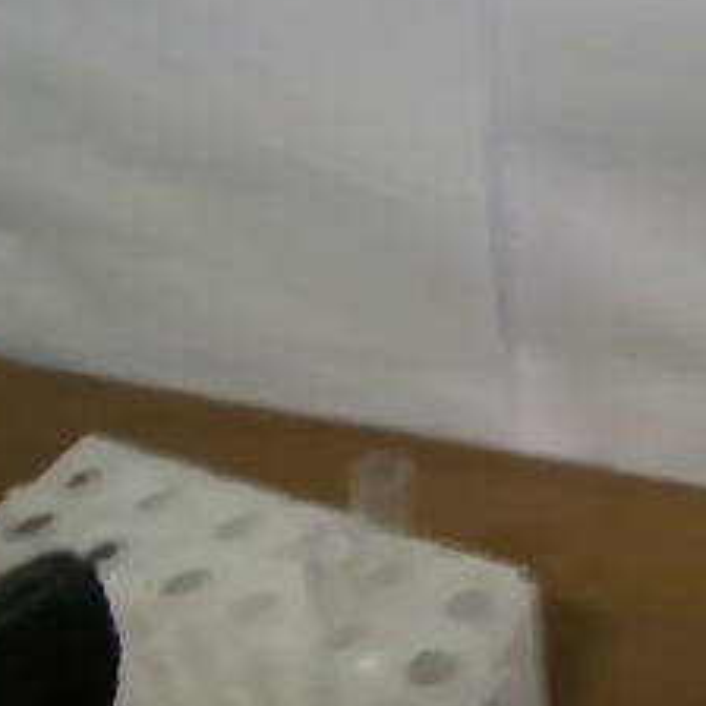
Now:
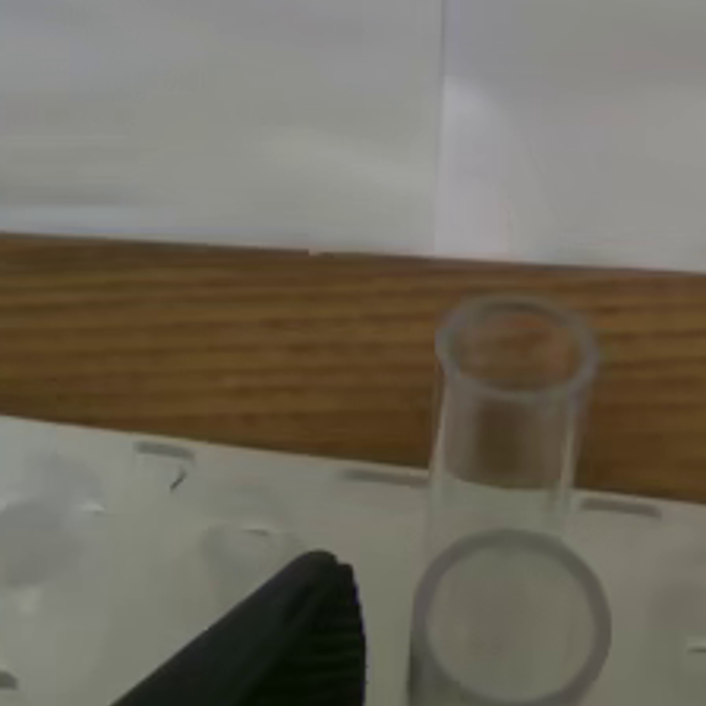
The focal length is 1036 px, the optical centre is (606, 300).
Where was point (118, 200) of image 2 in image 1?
[342, 399]
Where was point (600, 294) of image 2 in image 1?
[607, 490]
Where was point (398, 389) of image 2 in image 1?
[462, 529]
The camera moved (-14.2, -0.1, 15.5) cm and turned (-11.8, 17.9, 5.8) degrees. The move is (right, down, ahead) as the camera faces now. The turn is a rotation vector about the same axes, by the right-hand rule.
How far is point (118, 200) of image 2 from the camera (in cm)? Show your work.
In image 1: (342, 399)
Lens distortion: small
Corrected for the turn = (342, 399) rotated by (11.8, -17.9, -5.8) degrees = (-44, 230)
Shift in x = -44 − 118 = -162 px
Pixels from centre = -44 − 606 = -650 px
Depth = (focal length × move right − pixels from centre × move ahead) / shift = (1036 × (-14.2) − (-650) × 15.5) / (-162) = (-14711.2 − (-10075)) / (-162) = -4636.2 / (-162) = 28.6 cm
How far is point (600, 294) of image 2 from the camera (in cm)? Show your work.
In image 1: (607, 490)
Lens distortion: small
Corrected for the turn = (607, 490) rotated by (11.8, -17.9, -5.8) degrees = (284, 293)
Shift in x = 284 − 600 = -316 px
Pixels from centre = 284 − 606 = -322 px
Depth = (focal length × move right − pixels from centre × move ahead) / shift = (1036 × (-14.2) − (-322) × 15.5) / (-316) = (-14711.2 − (-4991)) / (-316) = -9720.2 / (-316) = 30.8 cm
